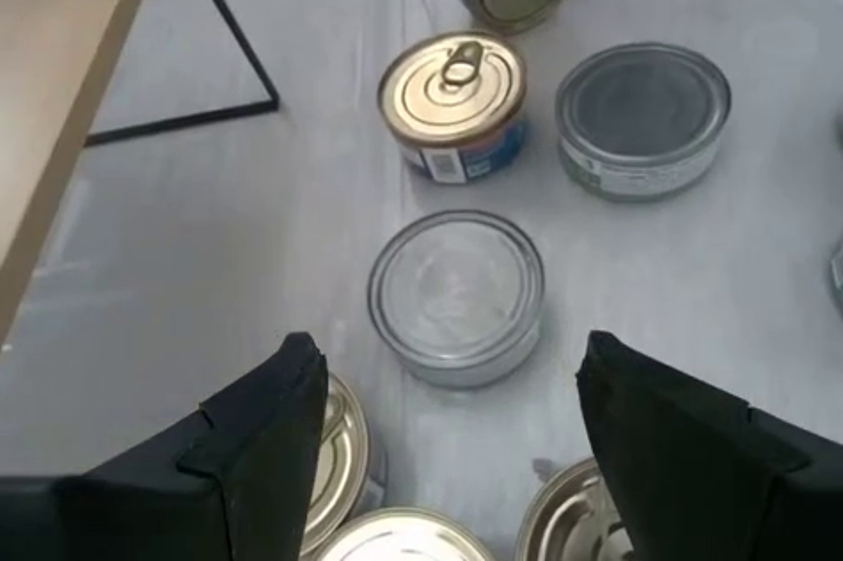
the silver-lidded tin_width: 8.2cm
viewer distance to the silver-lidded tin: 27.3cm
